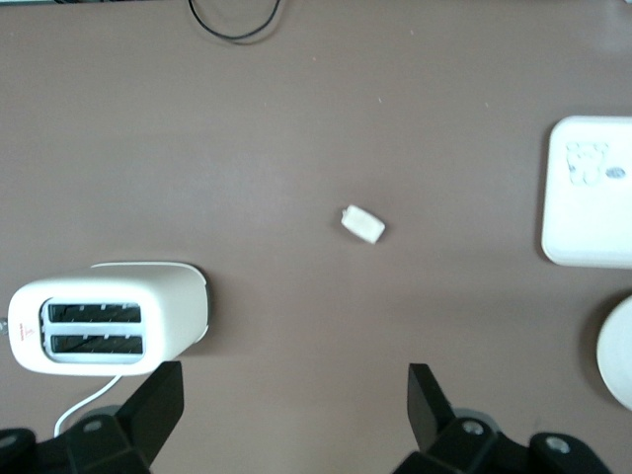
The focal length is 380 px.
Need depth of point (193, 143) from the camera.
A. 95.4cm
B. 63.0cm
B

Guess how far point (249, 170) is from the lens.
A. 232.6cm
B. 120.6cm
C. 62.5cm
C

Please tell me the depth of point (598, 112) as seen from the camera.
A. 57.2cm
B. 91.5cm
A

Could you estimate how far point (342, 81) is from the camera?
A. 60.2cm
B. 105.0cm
A

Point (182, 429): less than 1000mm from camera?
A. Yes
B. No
A

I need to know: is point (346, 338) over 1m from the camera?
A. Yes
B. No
B

